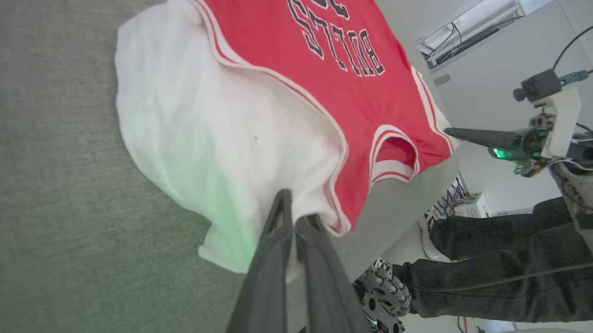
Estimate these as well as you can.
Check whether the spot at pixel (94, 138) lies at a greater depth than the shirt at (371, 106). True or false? false
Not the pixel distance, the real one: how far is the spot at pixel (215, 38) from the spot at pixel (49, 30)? ~8.3 cm
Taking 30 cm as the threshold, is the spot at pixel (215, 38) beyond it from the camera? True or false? false
